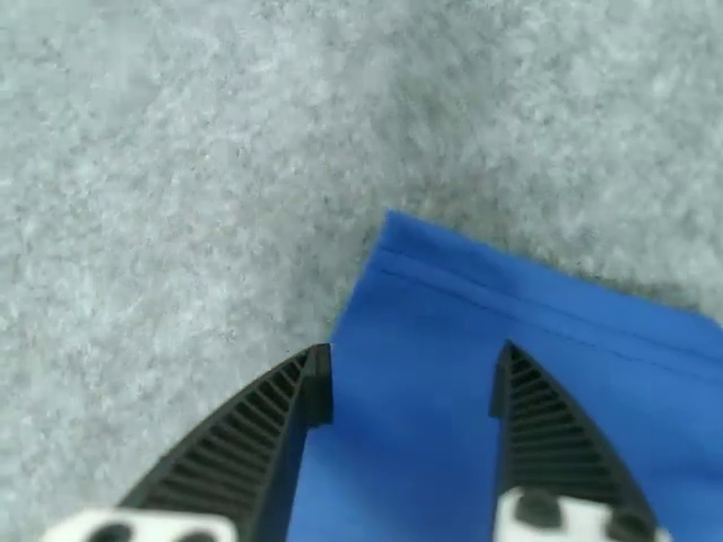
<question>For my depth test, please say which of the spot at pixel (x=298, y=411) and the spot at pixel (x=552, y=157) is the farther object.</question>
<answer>spot at pixel (x=552, y=157)</answer>
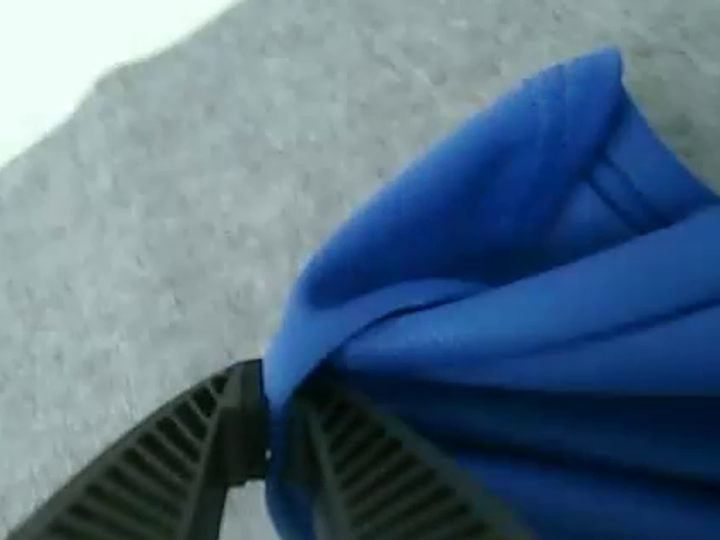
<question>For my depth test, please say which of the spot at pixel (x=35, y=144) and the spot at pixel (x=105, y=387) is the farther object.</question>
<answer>spot at pixel (x=35, y=144)</answer>
